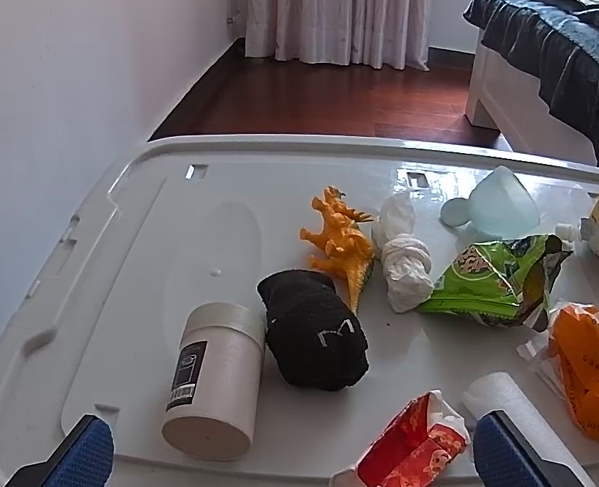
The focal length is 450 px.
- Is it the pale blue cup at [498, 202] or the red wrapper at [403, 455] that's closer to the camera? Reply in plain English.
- Of the pale blue cup at [498, 202] and the red wrapper at [403, 455], nearest the camera position is the red wrapper.
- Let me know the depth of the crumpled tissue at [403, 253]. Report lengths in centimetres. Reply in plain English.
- The depth of the crumpled tissue at [403, 253] is 32.2cm.
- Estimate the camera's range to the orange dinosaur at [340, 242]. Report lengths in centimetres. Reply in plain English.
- The orange dinosaur at [340, 242] lies at roughly 33.2cm from the camera.
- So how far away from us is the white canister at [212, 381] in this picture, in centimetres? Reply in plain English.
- In this image, the depth of the white canister at [212, 381] is roughly 21.0cm.
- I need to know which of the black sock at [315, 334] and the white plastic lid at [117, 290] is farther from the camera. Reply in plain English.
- Between the black sock at [315, 334] and the white plastic lid at [117, 290], the more distant from the lens is the white plastic lid.
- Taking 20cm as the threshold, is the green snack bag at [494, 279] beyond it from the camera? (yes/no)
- Yes.
